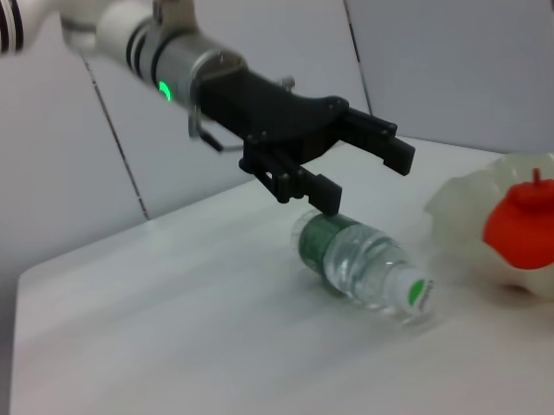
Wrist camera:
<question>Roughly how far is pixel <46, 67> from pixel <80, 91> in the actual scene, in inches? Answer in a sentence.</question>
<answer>The distance is about 2.1 inches.</answer>
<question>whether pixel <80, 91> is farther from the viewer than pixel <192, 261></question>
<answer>Yes.</answer>
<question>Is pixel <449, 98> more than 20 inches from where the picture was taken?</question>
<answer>Yes.</answer>
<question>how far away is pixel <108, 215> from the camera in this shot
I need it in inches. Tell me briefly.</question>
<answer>Estimated at 35.6 inches.</answer>
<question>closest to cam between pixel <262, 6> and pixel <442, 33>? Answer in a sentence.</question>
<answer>Pixel <442, 33> is the nearer one.</answer>
